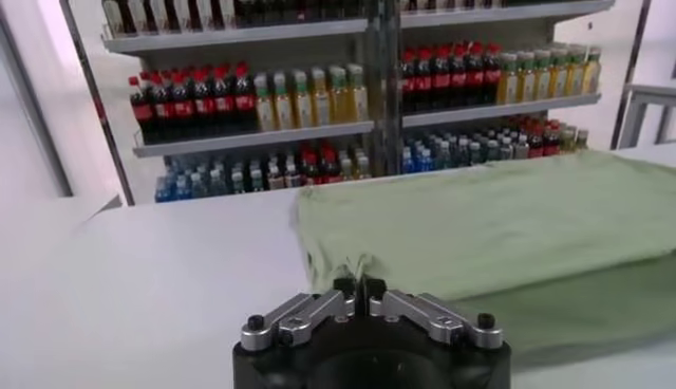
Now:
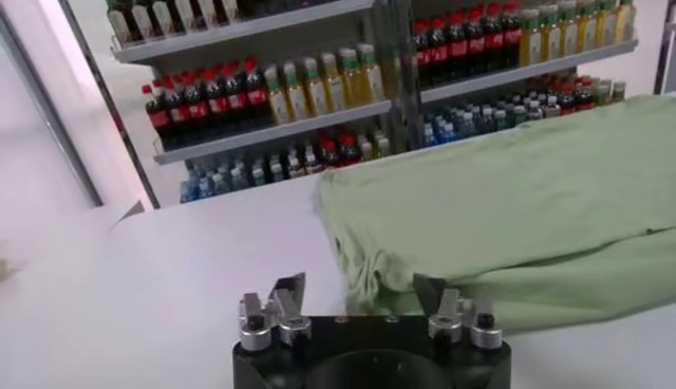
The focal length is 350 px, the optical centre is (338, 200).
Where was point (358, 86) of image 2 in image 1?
[344, 104]
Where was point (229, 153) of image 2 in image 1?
[210, 154]
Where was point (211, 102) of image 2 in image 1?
[198, 101]
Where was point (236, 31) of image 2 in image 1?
[229, 36]
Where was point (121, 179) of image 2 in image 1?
[94, 166]
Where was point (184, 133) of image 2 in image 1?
[167, 129]
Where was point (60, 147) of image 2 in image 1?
[32, 126]
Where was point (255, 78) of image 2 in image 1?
[244, 84]
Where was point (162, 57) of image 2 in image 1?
[152, 51]
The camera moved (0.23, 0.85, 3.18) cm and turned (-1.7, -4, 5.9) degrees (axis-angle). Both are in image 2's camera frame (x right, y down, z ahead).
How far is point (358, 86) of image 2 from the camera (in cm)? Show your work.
In image 1: (344, 104)
Lens distortion: small
Corrected for the turn = (344, 104) rotated by (1.7, 4, -5.9) degrees = (358, 91)
Parallax in y = 91 − 86 = 5 px, too small to triangulate
Estimated depth ≈ 130.6 cm
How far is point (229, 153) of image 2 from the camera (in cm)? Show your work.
In image 1: (210, 154)
Lens distortion: small
Corrected for the turn = (210, 154) rotated by (1.7, 4, -5.9) degrees = (232, 157)
Parallax in y = 157 − 153 = 4 px, too small to triangulate
Estimated depth ≈ 154.5 cm
